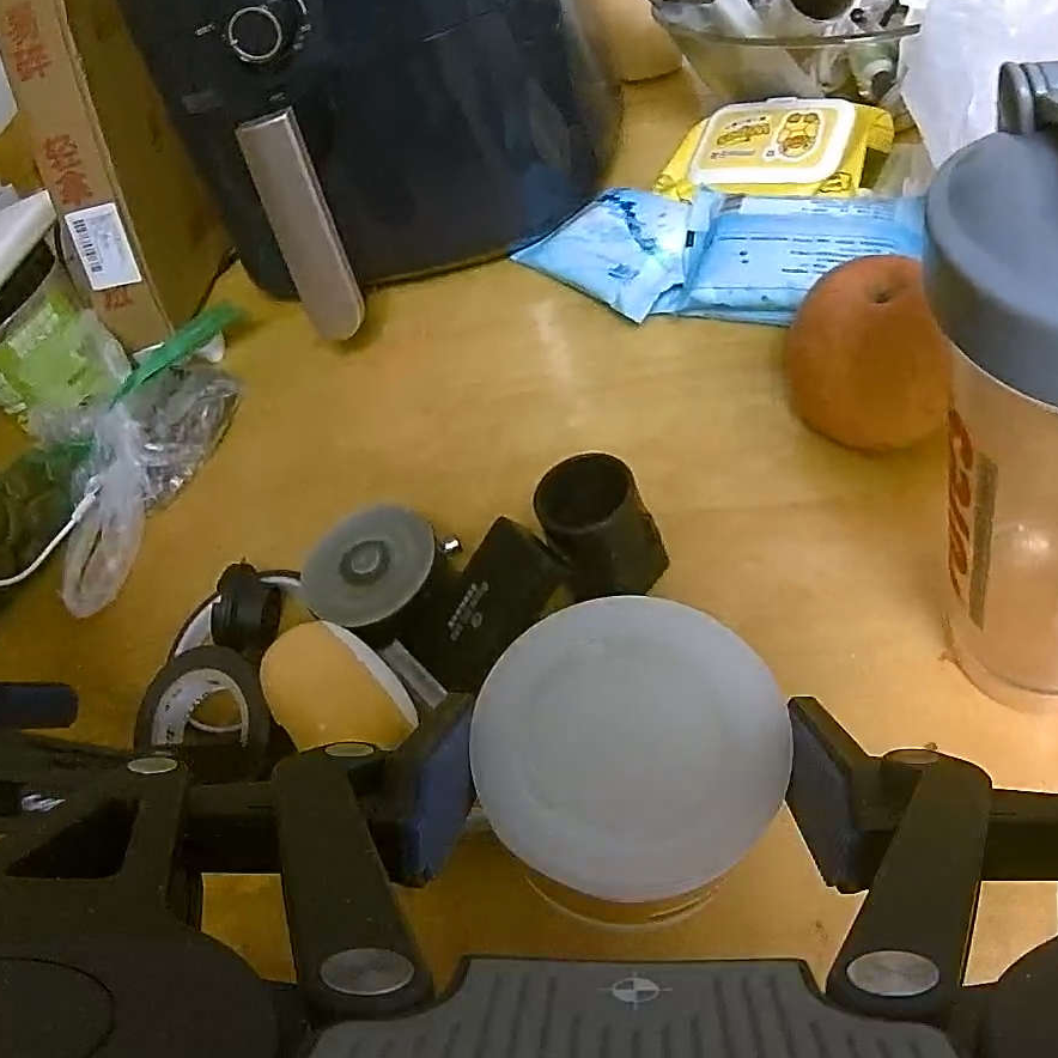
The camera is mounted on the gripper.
Find the distance between the apple at (859,359) and the frosted white lid at (628,748). 23.9 centimeters
How wide does the frosted white lid measure? Something like 4.6 centimeters.
What's the camera depth reading for the apple? Looks like 32.9 centimeters.
